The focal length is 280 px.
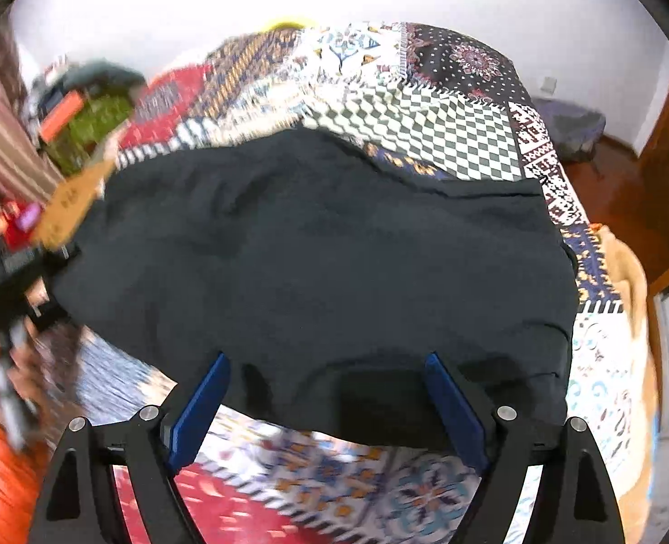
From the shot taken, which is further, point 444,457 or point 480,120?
point 480,120

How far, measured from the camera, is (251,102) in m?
0.36

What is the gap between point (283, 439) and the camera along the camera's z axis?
0.513 feet

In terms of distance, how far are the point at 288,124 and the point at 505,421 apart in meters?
0.30

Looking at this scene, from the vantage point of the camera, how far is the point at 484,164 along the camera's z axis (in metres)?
0.28

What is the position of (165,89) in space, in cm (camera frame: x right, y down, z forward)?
(-32.0, -35.8, 38.0)

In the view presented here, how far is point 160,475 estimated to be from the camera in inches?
1.67

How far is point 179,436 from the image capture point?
2.37 inches

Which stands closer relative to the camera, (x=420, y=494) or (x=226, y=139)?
(x=420, y=494)

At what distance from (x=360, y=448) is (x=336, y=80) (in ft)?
1.51

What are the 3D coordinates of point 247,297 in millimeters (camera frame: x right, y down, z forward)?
(-54, 15, 167)

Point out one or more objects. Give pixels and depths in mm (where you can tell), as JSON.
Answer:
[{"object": "patchwork bedspread", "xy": [429, 119], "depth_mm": 317}, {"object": "large black garment", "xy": [325, 273]}, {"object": "wooden door", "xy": [665, 191]}]

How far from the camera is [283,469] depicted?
0.474ft

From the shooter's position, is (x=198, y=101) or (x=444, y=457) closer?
(x=444, y=457)

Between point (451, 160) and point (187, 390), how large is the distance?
32.7 cm

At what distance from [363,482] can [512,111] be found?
50.2 centimetres

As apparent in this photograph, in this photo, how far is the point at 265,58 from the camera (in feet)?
1.32

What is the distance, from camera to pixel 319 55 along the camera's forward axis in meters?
0.36
